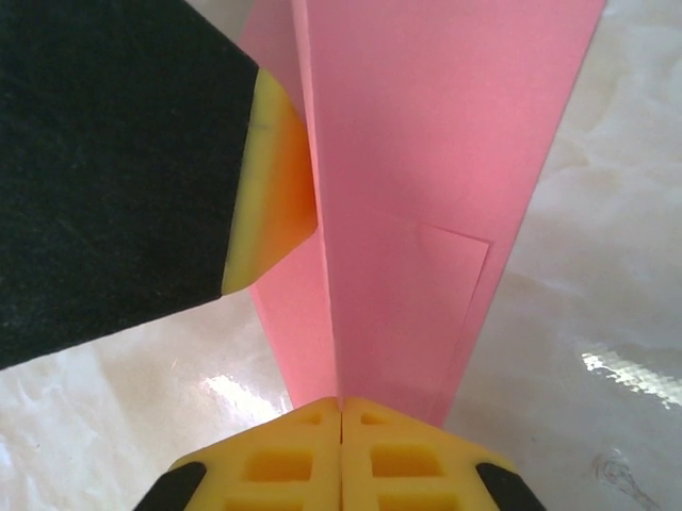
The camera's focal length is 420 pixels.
* **camera-to-point at x=651, y=235 distance (cm):** 9
* **the pink paper located at x=426, y=160 distance from lens (cm):** 10
* **range to the point at x=254, y=335 (cm):** 12
